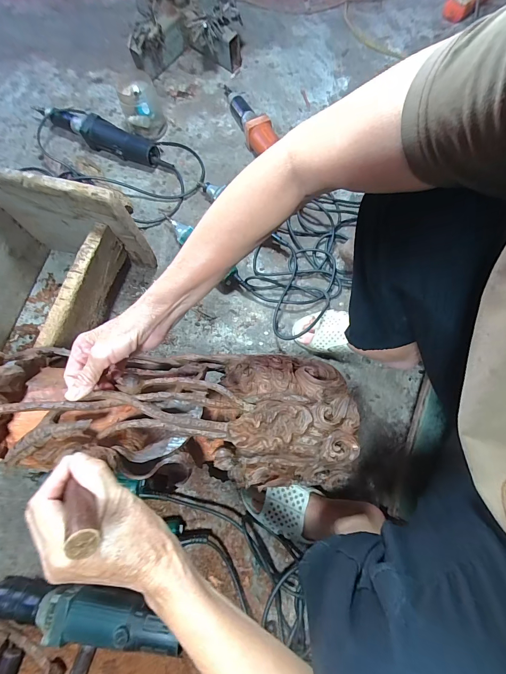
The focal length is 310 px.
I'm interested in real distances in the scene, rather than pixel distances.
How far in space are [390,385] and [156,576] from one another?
0.519m

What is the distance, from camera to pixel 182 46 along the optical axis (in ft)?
2.932

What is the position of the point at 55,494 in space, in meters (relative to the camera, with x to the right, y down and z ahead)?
(-0.157, 0.125, 0.247)

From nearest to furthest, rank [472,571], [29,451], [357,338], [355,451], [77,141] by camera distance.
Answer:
[472,571]
[29,451]
[355,451]
[357,338]
[77,141]

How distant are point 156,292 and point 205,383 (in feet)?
0.400

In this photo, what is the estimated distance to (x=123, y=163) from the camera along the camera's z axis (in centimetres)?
81.4

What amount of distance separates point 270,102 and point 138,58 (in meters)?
0.377

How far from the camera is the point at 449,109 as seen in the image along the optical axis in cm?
17.4

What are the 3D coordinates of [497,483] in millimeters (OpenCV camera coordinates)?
(187, 112, 237)

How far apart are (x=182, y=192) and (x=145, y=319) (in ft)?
1.851

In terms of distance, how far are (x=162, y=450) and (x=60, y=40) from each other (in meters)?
1.315

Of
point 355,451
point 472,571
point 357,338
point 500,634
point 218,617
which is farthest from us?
point 357,338

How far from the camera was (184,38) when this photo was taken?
34.45 inches

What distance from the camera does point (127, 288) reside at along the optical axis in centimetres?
70.6

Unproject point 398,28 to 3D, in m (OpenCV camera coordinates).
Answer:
(0.428, -0.906, 0.910)

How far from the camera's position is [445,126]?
178 millimetres

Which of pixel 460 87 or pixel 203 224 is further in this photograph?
pixel 203 224

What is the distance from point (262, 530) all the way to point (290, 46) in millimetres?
1264

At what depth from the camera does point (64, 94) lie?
0.909 meters

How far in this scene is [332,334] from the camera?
1.987 feet

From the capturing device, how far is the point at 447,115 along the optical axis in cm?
17.5

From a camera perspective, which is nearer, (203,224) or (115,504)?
(115,504)

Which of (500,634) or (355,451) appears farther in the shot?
(355,451)
